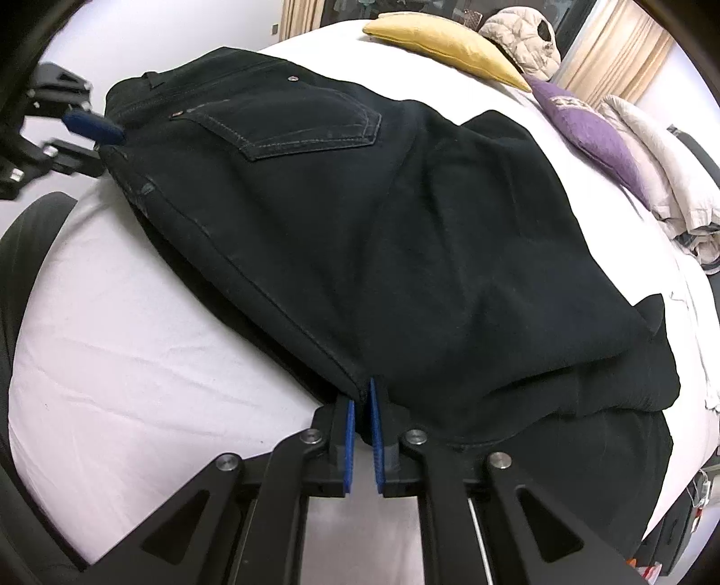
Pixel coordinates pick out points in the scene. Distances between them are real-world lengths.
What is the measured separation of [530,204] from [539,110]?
2.212 feet

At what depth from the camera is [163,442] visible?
0.246 ft

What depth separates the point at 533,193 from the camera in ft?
0.505

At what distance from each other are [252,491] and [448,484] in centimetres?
4.9

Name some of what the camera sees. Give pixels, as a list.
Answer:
- pants (360, 202)

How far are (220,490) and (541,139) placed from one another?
577 mm

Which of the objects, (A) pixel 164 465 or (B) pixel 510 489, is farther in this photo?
(A) pixel 164 465

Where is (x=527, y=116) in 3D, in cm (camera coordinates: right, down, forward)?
(34.8, -39.7, 38.8)

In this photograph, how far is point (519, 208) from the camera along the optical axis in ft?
0.503

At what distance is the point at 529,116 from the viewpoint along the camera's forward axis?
0.397m

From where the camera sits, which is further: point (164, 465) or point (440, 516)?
point (164, 465)

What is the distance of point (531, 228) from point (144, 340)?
0.717 feet

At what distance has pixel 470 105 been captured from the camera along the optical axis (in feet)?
1.008

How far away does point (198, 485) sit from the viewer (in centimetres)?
4.9

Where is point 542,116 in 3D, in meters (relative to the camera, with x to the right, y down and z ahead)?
(0.464, -0.486, 0.453)

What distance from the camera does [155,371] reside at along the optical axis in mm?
82

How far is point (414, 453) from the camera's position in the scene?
6.6cm
